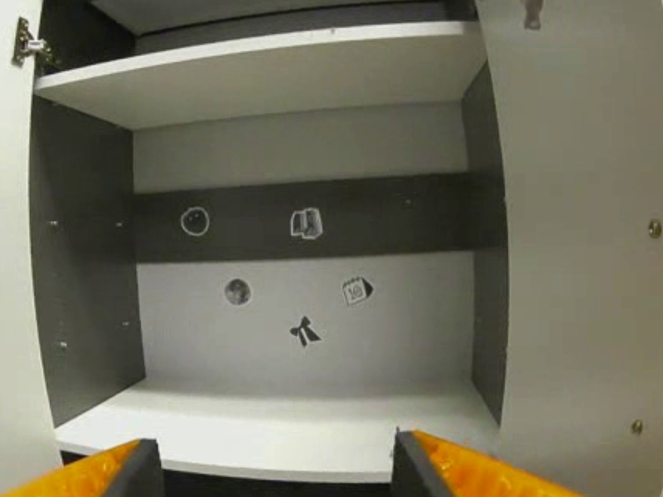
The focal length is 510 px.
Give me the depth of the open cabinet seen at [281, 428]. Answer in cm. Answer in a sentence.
From where the picture was taken, the open cabinet seen at [281, 428] is about 53.9 centimetres away.
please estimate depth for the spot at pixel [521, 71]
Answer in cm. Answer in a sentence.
The camera is separated from the spot at pixel [521, 71] by 33.6 centimetres.
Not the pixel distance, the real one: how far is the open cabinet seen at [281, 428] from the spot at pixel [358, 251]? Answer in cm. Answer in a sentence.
The estimated distance from the spot at pixel [358, 251] to the open cabinet seen at [281, 428] is 28.9 centimetres.
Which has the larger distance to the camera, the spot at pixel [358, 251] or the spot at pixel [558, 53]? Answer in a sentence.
Ranking the spot at pixel [358, 251] and the spot at pixel [558, 53] by depth, the farther comes out as the spot at pixel [358, 251].
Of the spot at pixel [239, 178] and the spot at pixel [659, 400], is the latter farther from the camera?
no
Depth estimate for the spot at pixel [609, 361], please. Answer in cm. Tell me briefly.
The depth of the spot at pixel [609, 361] is 23.2 centimetres.
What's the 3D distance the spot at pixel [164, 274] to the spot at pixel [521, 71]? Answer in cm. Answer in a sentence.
The spot at pixel [521, 71] lies at a distance from the spot at pixel [164, 274] of about 58.0 centimetres.
